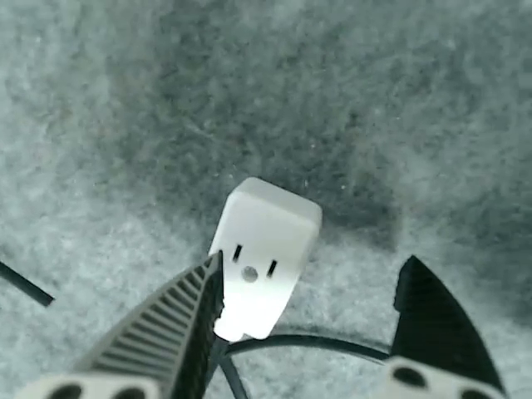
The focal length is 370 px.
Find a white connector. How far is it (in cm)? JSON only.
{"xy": [268, 228], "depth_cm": 11.5}
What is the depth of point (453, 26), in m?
0.108
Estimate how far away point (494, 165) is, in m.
0.119
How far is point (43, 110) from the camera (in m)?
0.141
